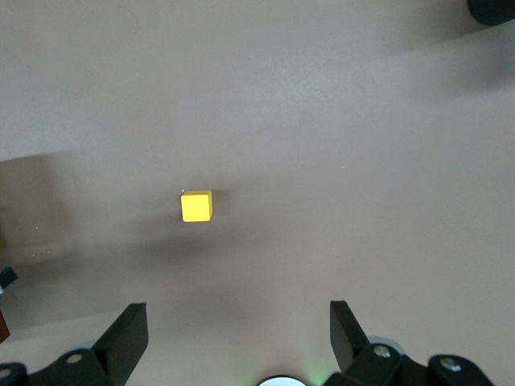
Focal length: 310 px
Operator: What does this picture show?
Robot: A small yellow cube sits on a plain grey surface, with black gripper fingers at the bottom and a few partly visible objects at the edges.
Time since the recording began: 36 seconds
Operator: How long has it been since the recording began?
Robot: It has been 36 seconds since the recording began.
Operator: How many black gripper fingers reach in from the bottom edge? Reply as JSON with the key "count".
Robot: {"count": 2}
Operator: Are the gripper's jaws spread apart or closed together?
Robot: Spread apart
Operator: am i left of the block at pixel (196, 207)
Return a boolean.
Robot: false
